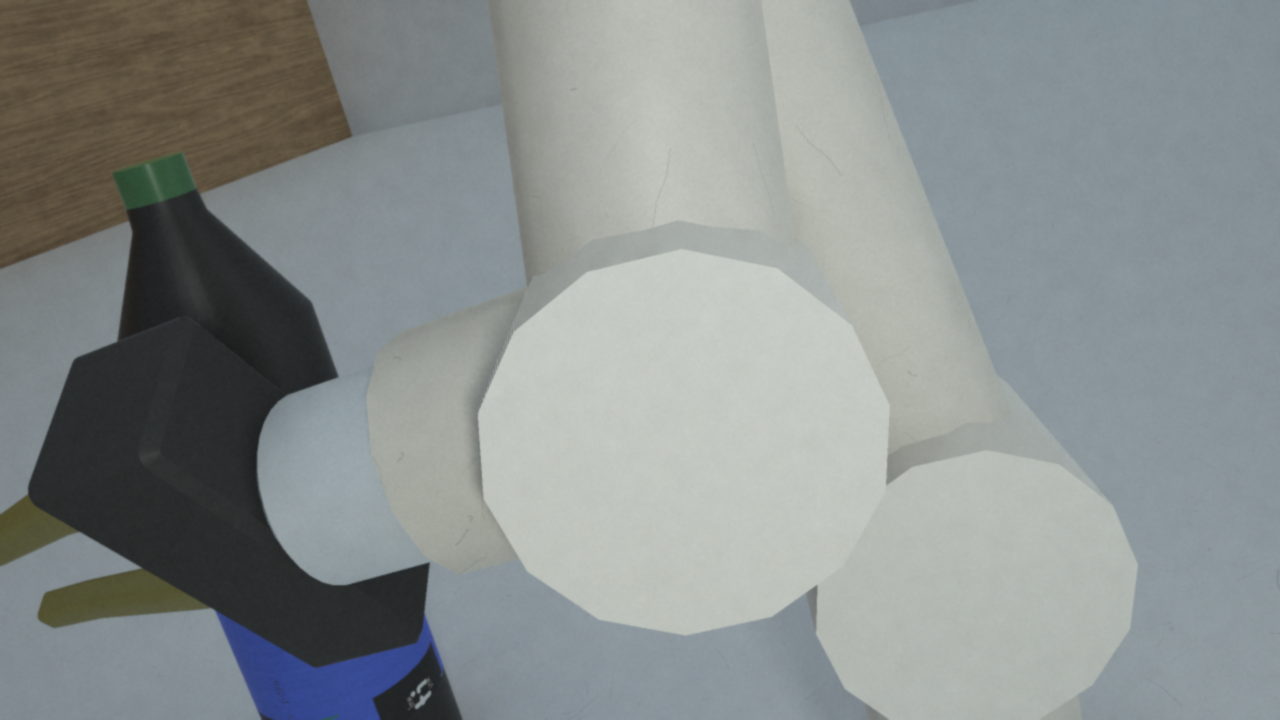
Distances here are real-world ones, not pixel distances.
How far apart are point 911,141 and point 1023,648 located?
1462 millimetres

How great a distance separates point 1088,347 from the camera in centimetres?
85.8

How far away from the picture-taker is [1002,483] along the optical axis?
1.039 ft

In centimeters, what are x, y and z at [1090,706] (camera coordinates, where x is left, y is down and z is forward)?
(-19.0, 14.6, 50.4)

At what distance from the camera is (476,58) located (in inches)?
162.12

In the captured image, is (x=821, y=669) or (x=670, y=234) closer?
(x=670, y=234)

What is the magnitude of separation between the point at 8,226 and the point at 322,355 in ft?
10.698

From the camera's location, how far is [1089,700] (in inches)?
19.97

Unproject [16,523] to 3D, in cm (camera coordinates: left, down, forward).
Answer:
(17.9, 4.7, 34.2)

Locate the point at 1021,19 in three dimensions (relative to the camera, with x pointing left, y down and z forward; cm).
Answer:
(-85.2, -76.0, 266.7)

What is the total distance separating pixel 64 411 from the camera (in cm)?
31.1

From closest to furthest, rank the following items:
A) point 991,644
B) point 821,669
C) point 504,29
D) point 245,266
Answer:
1. point 504,29
2. point 991,644
3. point 245,266
4. point 821,669

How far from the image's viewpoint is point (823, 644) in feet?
1.090

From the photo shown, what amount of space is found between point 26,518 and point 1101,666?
0.306m

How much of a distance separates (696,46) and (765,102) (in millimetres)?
24

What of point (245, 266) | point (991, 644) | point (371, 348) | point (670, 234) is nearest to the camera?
point (670, 234)

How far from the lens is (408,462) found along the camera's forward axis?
289 mm

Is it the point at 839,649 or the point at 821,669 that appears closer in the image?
the point at 839,649

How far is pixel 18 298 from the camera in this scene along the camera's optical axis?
262.6 cm

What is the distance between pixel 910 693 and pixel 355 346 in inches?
46.01

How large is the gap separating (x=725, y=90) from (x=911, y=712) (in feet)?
0.604

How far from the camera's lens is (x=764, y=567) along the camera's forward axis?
263 mm

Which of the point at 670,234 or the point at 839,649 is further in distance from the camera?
the point at 839,649
